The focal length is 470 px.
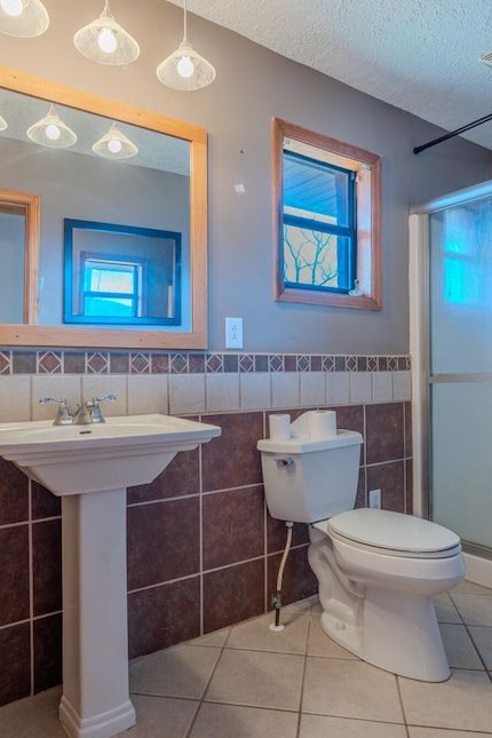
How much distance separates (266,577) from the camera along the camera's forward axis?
1818mm

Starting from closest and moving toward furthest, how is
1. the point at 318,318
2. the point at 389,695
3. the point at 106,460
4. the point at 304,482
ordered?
the point at 106,460 < the point at 389,695 < the point at 304,482 < the point at 318,318

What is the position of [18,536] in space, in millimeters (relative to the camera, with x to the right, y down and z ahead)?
(-658, 488, 1342)

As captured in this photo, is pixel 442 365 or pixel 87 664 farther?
pixel 442 365

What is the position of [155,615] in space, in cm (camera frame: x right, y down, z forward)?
(-31, 84, 156)

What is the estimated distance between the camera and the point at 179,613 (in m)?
1.61

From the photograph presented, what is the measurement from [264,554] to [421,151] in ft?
6.92

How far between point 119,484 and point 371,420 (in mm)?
1352

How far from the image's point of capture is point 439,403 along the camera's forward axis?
235 cm

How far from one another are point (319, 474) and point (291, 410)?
31 cm

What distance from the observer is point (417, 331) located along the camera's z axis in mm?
2383

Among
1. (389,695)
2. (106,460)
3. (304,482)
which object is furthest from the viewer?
(304,482)

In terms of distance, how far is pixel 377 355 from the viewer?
2.24 metres

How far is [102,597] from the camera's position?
47.0 inches

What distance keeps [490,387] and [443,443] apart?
0.36 m

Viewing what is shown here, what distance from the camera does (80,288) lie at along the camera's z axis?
151 cm

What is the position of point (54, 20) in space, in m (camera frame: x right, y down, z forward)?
(-0.58, -1.06, 1.51)

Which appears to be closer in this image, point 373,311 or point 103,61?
point 103,61

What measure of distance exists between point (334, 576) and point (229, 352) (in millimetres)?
921

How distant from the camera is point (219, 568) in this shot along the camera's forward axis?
1.70 m

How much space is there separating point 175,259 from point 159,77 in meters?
0.53

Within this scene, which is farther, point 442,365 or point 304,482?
point 442,365

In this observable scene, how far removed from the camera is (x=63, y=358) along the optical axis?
145cm
